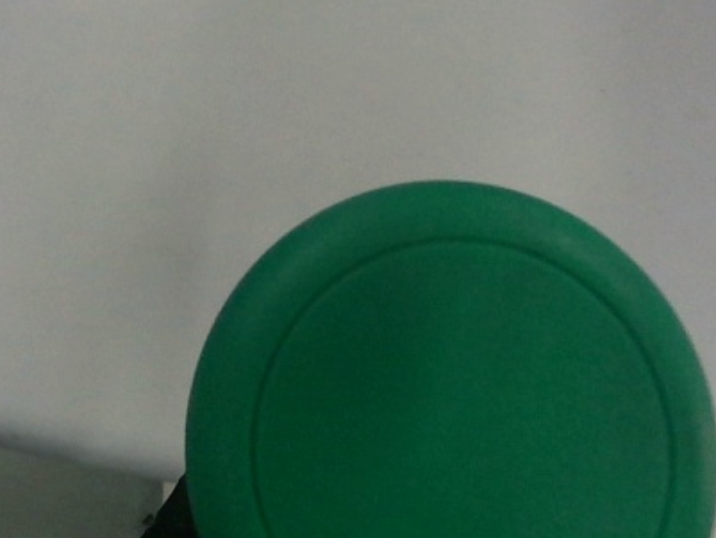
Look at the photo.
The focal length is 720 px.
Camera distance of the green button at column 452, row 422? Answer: 6.2 cm
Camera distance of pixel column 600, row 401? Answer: 6.3 cm
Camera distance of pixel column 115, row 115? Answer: 29.1 cm
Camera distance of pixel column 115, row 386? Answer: 23.8 cm
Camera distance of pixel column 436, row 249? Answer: 6.2 cm
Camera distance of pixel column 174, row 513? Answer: 7.0 cm
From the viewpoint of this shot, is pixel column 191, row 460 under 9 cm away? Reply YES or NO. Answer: YES
